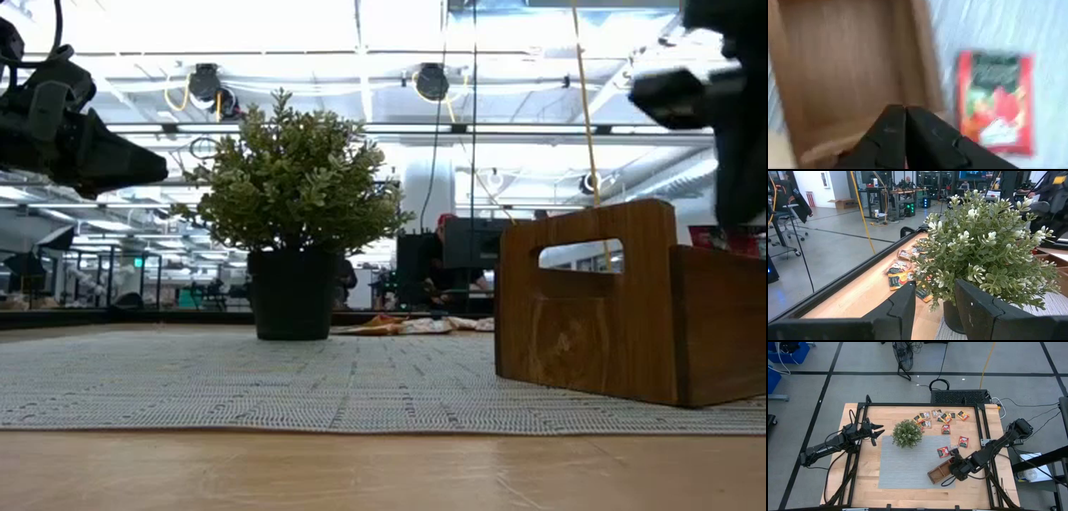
### Quick one: depth of the brown wooden tray @ (840, 17)? I need it in inches.
Looks like 6.5 inches.

### Quick one: depth of the spot at pixel (895, 69)? I need it in inches.
Looks like 7.1 inches.

### Quick one: depth of the spot at pixel (927, 67)? I need it in inches.
Looks like 6.7 inches.

### Quick one: depth of the spot at pixel (1011, 147)? I need it in inches.
Looks like 8.8 inches.

### Quick one: depth of the spot at pixel (996, 141)? I need it in inches.
Looks like 8.5 inches.

### Quick one: depth of the spot at pixel (1007, 74)? I need it in inches.
Looks like 8.8 inches.

